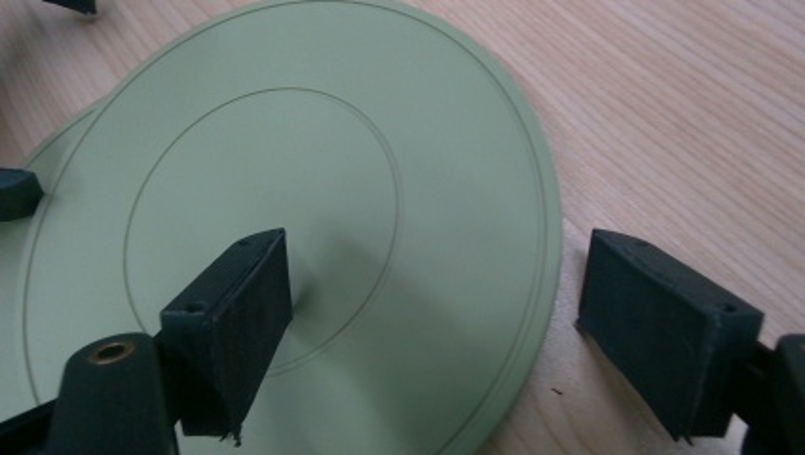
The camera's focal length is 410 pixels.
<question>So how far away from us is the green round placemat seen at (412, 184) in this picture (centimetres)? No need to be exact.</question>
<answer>11 cm</answer>
